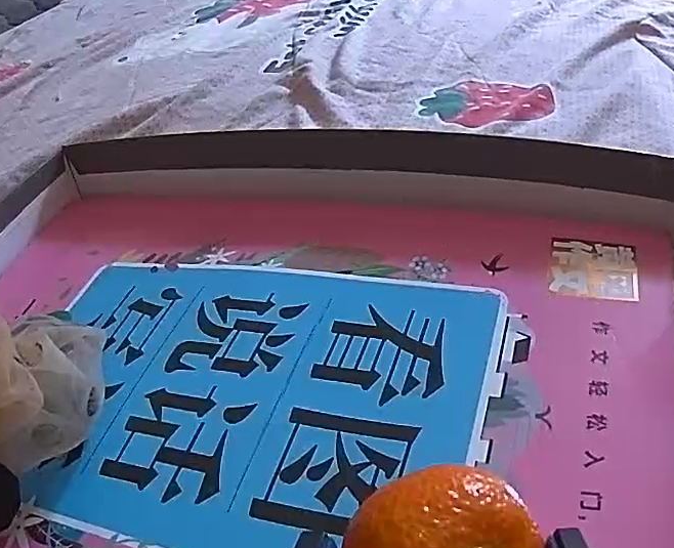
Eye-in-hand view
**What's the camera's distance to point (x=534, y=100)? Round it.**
0.33 meters

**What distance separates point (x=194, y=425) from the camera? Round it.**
0.18 meters

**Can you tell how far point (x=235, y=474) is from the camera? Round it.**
0.16 meters

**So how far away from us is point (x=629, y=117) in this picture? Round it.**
0.30 meters

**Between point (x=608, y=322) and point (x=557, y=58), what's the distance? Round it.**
0.24 meters

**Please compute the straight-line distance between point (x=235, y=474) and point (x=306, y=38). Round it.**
0.36 meters

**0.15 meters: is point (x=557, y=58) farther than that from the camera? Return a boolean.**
true

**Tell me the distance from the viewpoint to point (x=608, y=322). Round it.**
0.19 meters

